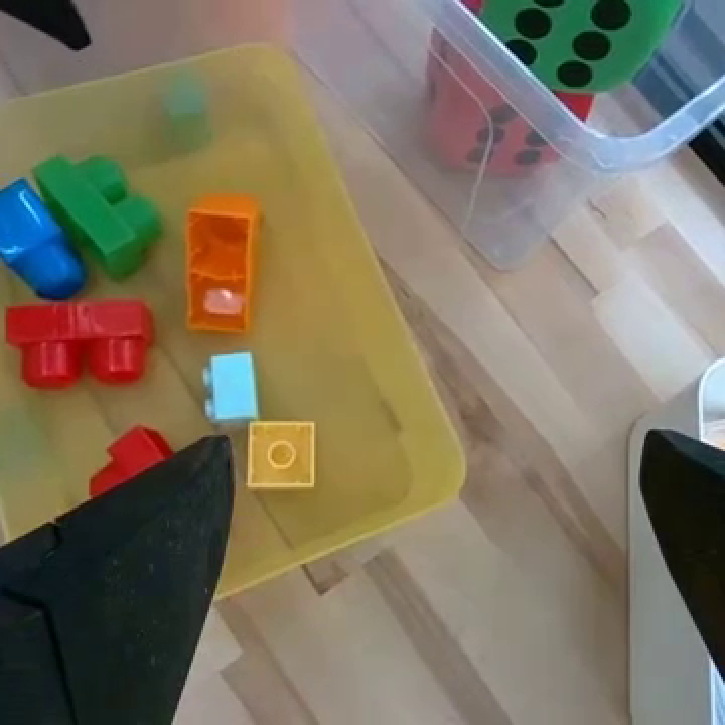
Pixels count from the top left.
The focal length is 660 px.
Align with the light-blue block at x=230, y=373: left or right?
Answer: left
does the gripper need to shift right to line up with the blue block at x=17, y=222
Reply YES or NO.
Answer: NO
Before approaching the green block at x=109, y=220, how far must I move horizontally and vertically to be lined up? In cm, please.
Answer: left 15.5 / up 0.4
Up or down, and how much, to bring the fingers in line with the orange block at x=222, y=224 in the wrist camera picture? In cm, please.
Answer: up 0.4
is the gripper right of the orange block at x=222, y=224
Reply YES or NO.
Answer: YES
